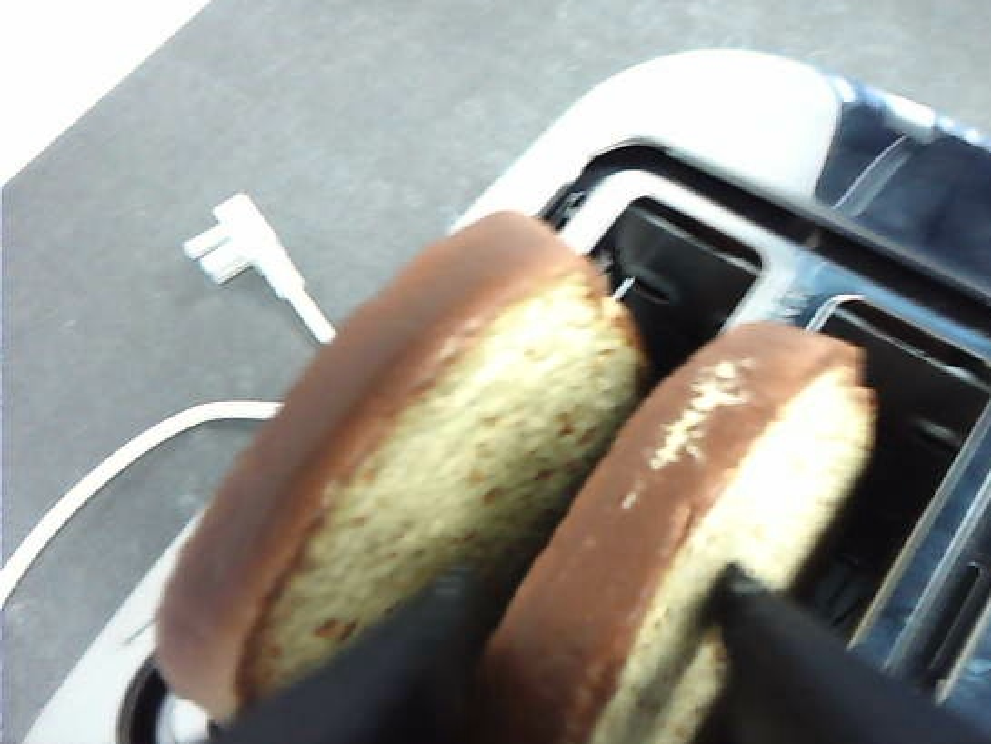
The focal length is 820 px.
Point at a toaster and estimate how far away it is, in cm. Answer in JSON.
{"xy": [740, 186], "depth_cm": 18.9}
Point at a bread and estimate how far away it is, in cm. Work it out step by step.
Location: (433, 441)
Edge pixels: (224, 719), (577, 256)
Span in the image = sqrt((577 - 224)^2 + (719 - 256)^2) = 582 px
True span ≈ 9.7 cm
Distance from the camera = focal length * true span / span in the image = 820 * 9.7 / 582 = 13.7 cm
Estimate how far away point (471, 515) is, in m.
0.159
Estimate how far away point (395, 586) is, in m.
0.149
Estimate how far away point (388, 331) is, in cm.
13.0
